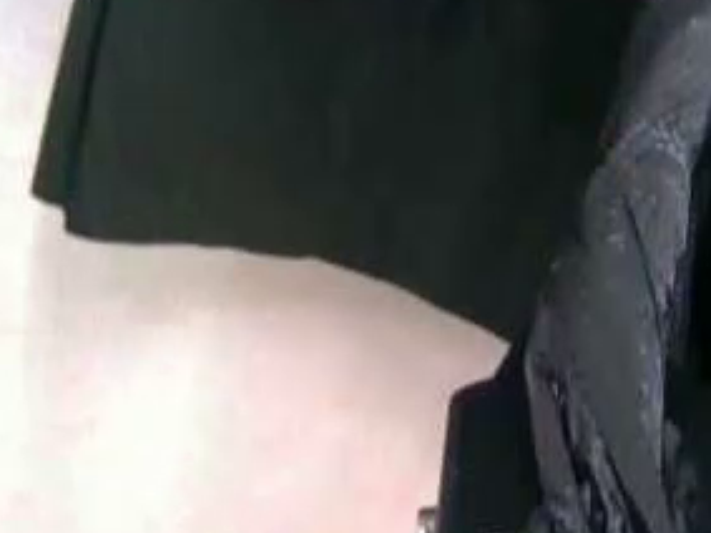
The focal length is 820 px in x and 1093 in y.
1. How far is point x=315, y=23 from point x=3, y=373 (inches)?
Straight line: 6.3 inches.
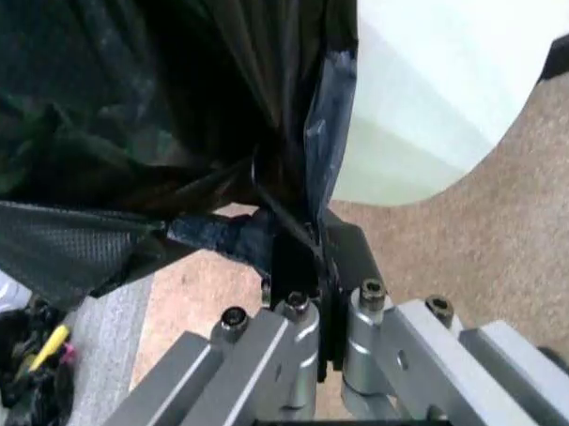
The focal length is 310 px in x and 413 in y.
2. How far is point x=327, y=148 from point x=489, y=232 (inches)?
Straight line: 16.9 inches.
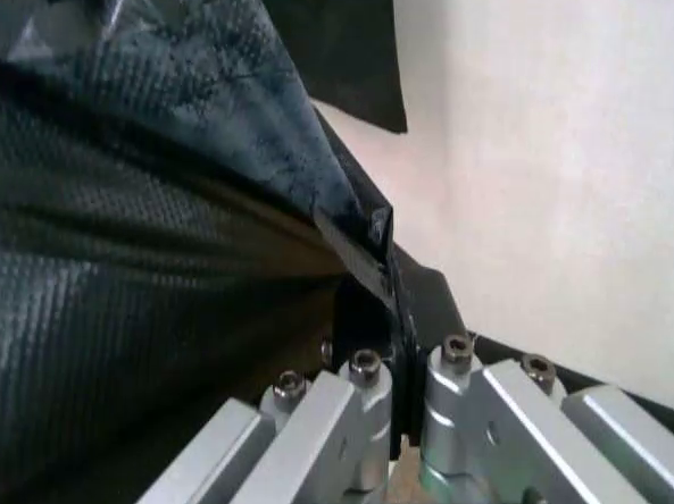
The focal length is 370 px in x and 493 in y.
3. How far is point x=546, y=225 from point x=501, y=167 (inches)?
Straight line: 2.7 inches.
